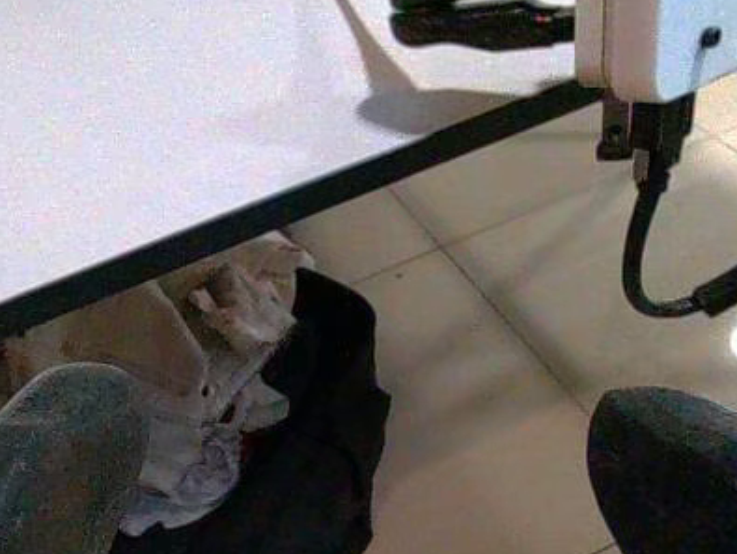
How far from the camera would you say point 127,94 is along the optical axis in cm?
34.5

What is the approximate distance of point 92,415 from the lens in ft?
0.269

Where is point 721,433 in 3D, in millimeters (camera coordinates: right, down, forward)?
(37, 17, 83)

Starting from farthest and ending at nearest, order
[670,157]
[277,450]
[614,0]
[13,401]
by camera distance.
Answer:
1. [277,450]
2. [670,157]
3. [614,0]
4. [13,401]

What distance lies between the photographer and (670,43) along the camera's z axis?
0.209m

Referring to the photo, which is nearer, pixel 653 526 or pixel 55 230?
pixel 653 526

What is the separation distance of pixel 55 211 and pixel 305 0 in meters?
0.172

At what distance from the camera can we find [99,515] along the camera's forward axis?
0.083m

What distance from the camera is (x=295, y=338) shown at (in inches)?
37.32

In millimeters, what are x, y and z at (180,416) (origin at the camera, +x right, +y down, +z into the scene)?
(-208, 155, 818)

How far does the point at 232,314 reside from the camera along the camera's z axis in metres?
0.881

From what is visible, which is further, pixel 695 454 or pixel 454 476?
pixel 454 476

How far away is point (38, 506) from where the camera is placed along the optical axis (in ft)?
0.216

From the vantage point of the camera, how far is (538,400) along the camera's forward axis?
1.025m

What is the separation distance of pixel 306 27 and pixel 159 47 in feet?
0.238

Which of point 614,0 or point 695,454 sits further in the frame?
point 614,0

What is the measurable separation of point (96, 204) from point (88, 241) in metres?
0.022

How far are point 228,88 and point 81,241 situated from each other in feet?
0.339

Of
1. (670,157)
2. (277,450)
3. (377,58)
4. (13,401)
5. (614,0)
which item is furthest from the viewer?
(277,450)

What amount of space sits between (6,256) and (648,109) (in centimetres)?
22.8

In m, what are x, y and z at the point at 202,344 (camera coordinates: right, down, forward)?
(-0.192, 0.078, 0.864)

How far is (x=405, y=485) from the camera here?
95.7 cm

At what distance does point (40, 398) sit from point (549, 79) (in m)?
0.274
